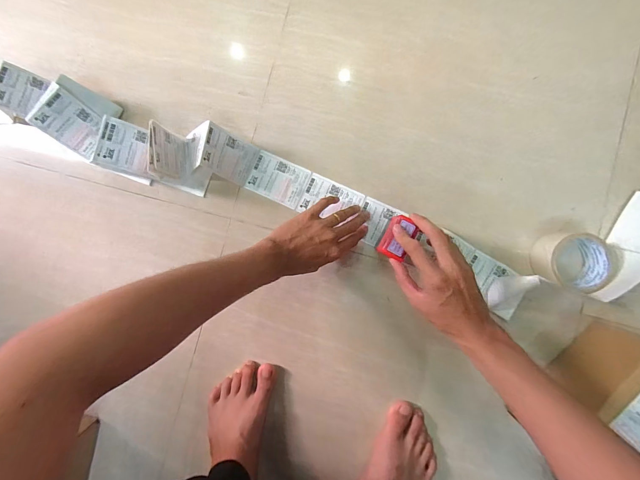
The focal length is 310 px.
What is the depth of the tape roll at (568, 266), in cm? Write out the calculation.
Edge pixels: (530, 263), (616, 263)
Physical span ~ 13.4 cm
Span in pixels = 616 - 530 = 86 px
Depth = focal length * physical span / span in pixels = 310 * 13.4 / 86 = 48.3 cm
